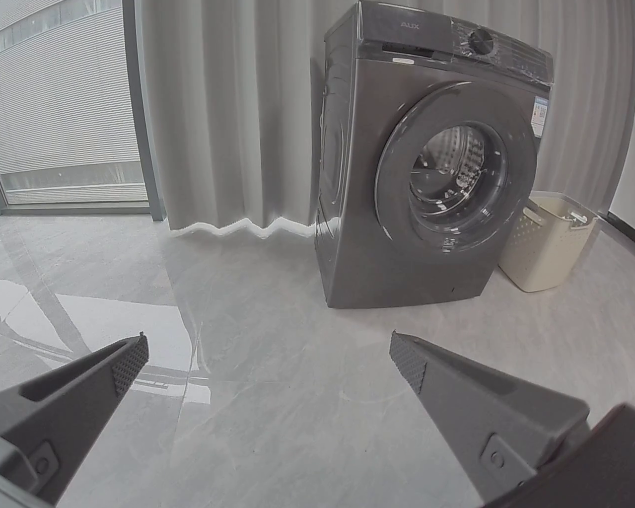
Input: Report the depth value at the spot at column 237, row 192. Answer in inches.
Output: ~44.1 in
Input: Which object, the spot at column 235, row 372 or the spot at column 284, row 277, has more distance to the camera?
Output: The spot at column 284, row 277
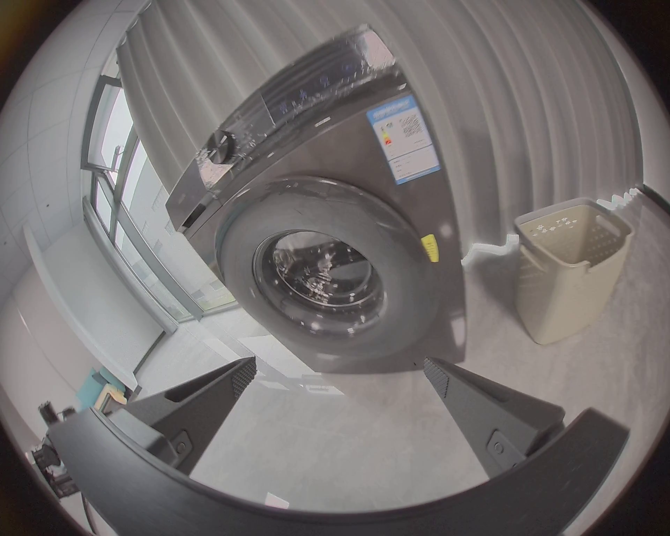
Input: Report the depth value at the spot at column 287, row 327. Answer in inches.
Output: ~19.4 in
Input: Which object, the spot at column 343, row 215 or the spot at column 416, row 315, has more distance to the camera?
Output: The spot at column 416, row 315
